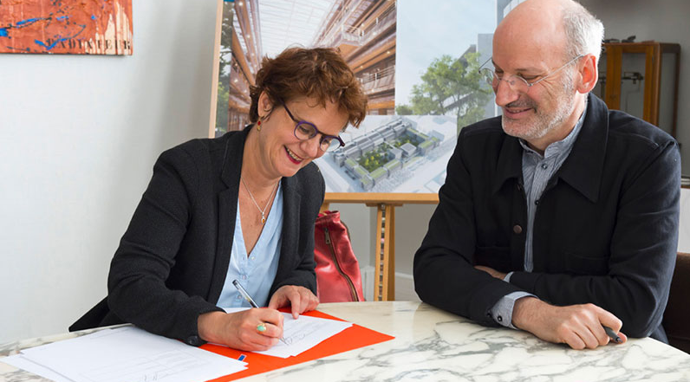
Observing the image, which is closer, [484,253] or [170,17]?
[484,253]

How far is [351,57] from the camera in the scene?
2987 millimetres

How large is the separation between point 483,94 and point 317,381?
194 centimetres

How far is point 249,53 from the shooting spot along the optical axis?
120 inches

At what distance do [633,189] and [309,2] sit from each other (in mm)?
1749

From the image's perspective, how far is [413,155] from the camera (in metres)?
2.90

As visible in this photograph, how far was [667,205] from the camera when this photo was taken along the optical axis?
1594 mm

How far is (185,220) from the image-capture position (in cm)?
165

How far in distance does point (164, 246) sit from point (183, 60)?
194 cm

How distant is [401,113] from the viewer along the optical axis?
9.62 ft

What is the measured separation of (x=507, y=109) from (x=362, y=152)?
1244mm

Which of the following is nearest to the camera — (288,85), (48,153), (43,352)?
(43,352)

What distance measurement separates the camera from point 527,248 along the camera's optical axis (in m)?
1.77

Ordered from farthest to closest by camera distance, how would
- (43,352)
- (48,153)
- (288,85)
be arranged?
(48,153)
(288,85)
(43,352)

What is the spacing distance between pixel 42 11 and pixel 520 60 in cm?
191

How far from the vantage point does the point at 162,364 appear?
1.27 meters

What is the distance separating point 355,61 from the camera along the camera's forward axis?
2985 mm

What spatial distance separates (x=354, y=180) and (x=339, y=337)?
1.49m

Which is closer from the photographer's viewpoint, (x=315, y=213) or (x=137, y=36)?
(x=315, y=213)

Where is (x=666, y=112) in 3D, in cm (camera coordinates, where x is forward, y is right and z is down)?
(351, 150, -37)

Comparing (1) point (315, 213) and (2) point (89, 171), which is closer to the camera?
(1) point (315, 213)

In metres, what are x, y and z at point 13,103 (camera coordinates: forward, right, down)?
(2.75, -1.20, -0.32)

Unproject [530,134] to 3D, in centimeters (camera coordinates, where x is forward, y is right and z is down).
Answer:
(170, 42, -13)
